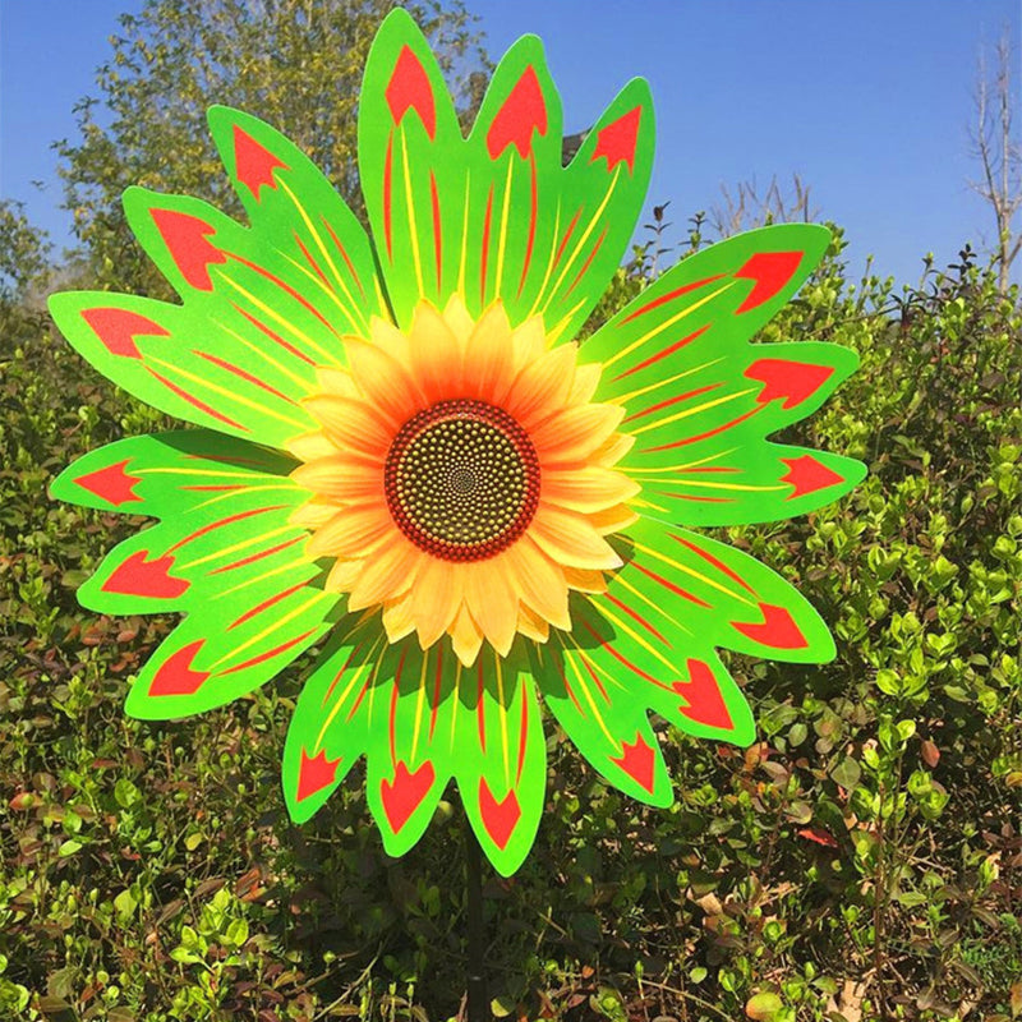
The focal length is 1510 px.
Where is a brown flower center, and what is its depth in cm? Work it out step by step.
Pixel: (461, 480)
Edge pixels: (451, 401), (473, 560)
Span in pixels = sqrt((473 - 451)^2 + (560 - 401)^2) = 161 px
Actual span ≈ 7.1 cm
Depth = focal length * actual span / span in pixels = 1510 * 7.1 / 161 = 66.6 cm
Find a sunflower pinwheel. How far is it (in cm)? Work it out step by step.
Pixel: (454, 451)
Edge pixels: (211, 113), (671, 796)
Span in pixels = sqrt((671 - 211)^2 + (796 - 113)^2) = 823 px
Actual span ≈ 37.9 cm
Depth = focal length * actual span / span in pixels = 1510 * 37.9 / 823 = 69.5 cm
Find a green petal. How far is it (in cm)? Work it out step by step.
Pixel: (236, 294)
Edge pixels: (152, 404), (323, 179)
Span in pixels = sqrt((323 - 152)^2 + (404 - 179)^2) = 283 px
Actual span ≈ 13.0 cm
Depth = focal length * actual span / span in pixels = 1510 * 13.0 / 283 = 69.4 cm
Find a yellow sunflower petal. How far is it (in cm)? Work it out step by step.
Pixel: (436, 355)
Edge pixels: (423, 303), (446, 399)
Span in pixels = sqrt((446 - 423)^2 + (399 - 303)^2) = 99 px
Actual span ≈ 4.4 cm
Depth = focal length * actual span / span in pixels = 1510 * 4.4 / 99 = 67.1 cm
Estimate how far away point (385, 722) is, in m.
0.704
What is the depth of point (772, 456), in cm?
70.2
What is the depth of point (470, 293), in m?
0.691
